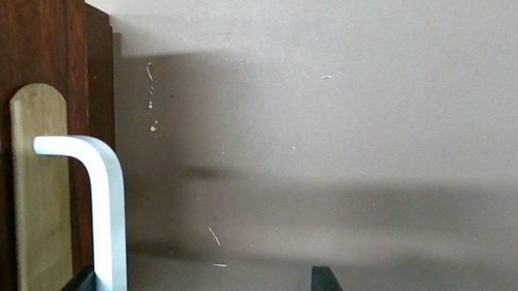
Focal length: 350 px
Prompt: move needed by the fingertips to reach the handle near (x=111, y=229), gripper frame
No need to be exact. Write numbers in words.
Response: left: four centimetres / up: three centimetres / back: two centimetres

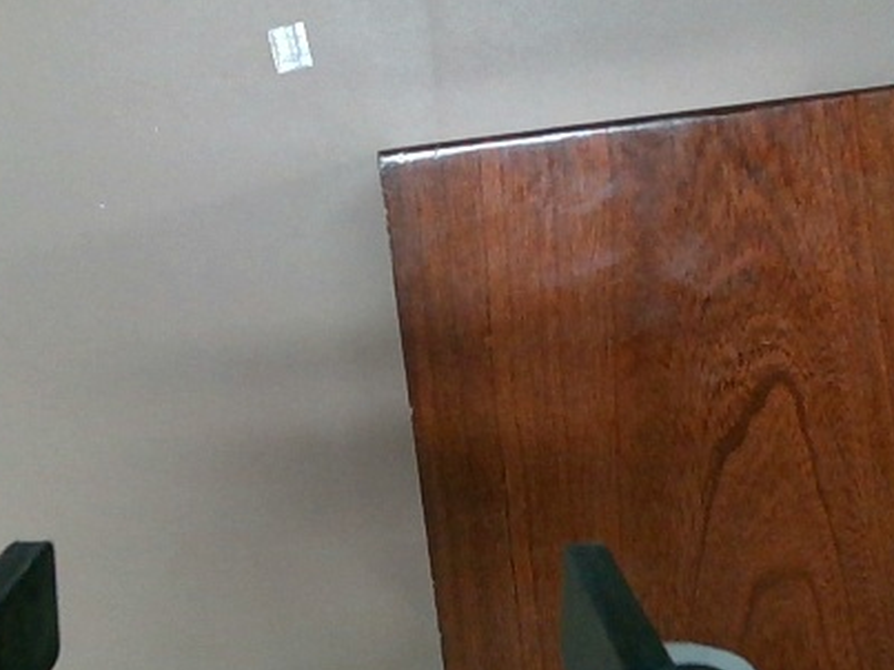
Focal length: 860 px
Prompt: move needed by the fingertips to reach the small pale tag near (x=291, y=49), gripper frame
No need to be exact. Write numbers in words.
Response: left: four centimetres / up: fifteen centimetres / forward: forty-one centimetres

